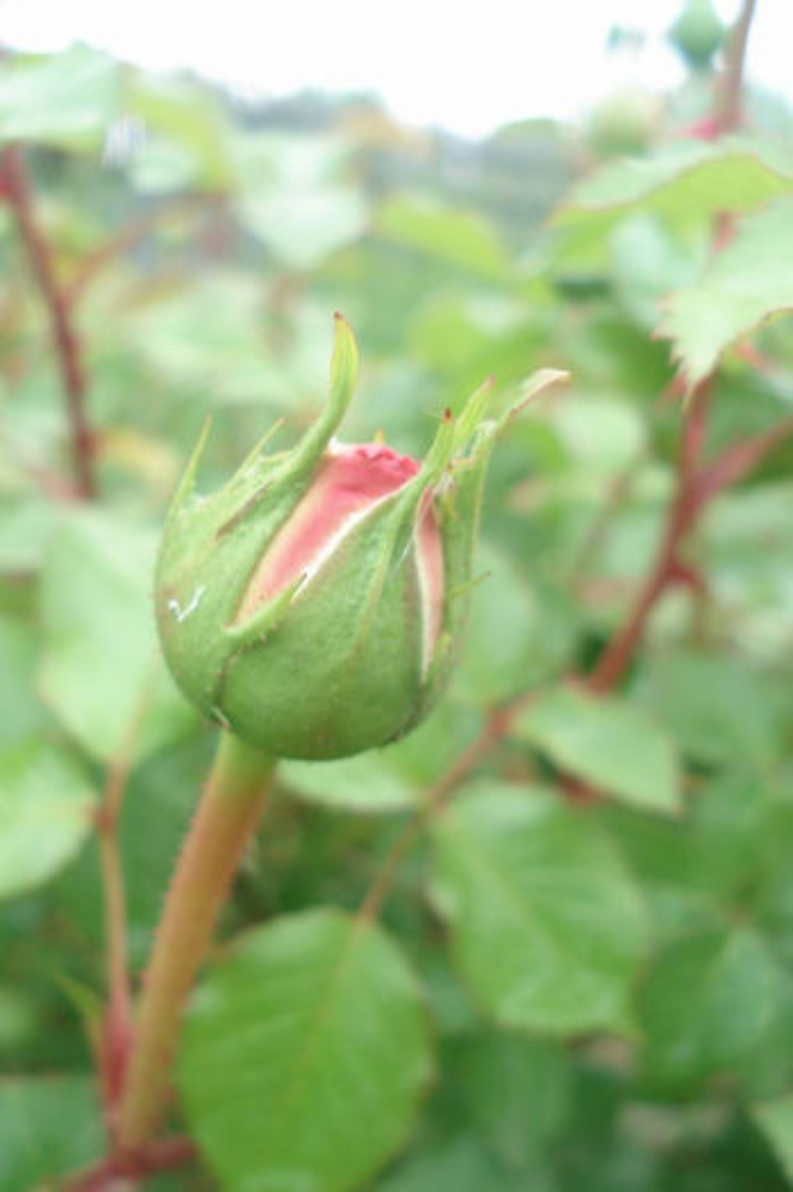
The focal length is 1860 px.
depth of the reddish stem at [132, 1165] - 15.7 cm.
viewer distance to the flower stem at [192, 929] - 14.2 cm.
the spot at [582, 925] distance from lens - 17.0 cm.
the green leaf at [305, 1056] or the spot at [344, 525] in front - The spot at [344, 525].
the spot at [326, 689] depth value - 12.2 cm.
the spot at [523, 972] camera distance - 16.7 cm.
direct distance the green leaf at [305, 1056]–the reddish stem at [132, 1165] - 1.7 cm.
